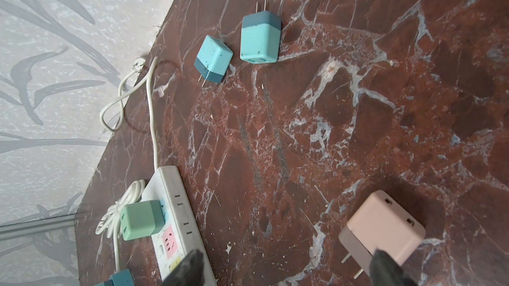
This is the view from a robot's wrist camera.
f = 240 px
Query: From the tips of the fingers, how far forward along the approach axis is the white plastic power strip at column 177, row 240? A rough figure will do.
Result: 16 cm.
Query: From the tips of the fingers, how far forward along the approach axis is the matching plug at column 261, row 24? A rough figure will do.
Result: 20 cm.
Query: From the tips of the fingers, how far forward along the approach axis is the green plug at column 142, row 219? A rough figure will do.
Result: 17 cm.
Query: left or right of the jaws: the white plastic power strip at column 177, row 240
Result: Left.
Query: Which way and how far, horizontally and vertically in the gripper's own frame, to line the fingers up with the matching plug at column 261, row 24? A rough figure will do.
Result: Left 2 cm, then up 6 cm.
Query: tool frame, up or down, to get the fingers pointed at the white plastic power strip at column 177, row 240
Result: Down.
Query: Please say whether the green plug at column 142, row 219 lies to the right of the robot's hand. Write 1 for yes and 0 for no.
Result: 0
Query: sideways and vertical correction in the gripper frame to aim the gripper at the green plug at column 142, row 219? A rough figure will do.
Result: Left 19 cm, then down 16 cm.
